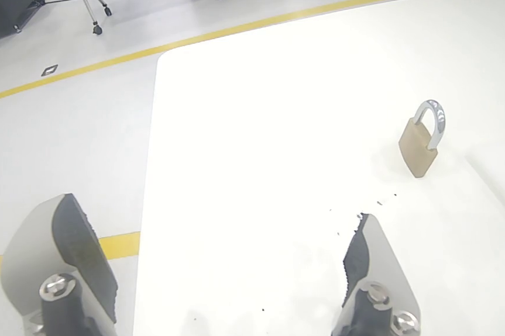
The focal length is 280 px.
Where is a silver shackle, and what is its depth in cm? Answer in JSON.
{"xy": [425, 106], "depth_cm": 22.3}
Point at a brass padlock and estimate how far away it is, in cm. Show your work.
Position in the image: (417, 146)
Opposite edges: (408, 168), (438, 103)
Size in pixels = sqrt((438 - 408)^2 + (168 - 103)^2) = 72 px
Physical size: about 6.1 cm
Depth = focal length * physical size / size in pixels = 280 * 6.1 / 72 = 23.7 cm
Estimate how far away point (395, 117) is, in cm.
29.1
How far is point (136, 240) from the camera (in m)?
1.07
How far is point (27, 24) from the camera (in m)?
2.87
